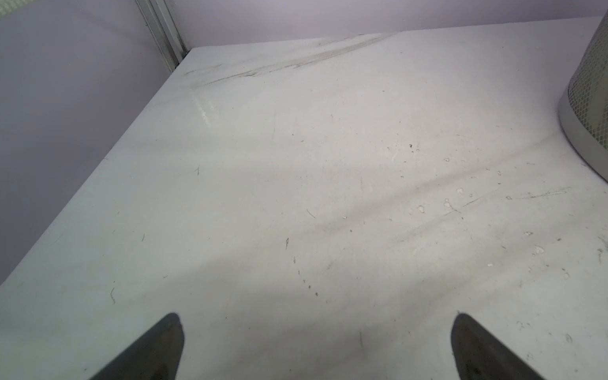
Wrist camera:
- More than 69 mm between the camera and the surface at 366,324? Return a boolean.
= true
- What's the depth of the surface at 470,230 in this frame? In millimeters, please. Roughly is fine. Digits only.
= 169
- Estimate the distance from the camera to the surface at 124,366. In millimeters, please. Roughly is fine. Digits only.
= 74
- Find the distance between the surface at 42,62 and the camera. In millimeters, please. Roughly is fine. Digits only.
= 251
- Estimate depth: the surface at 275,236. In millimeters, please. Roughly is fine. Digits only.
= 192
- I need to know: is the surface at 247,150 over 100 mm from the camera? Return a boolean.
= true
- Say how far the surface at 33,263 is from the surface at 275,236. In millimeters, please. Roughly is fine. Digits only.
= 184
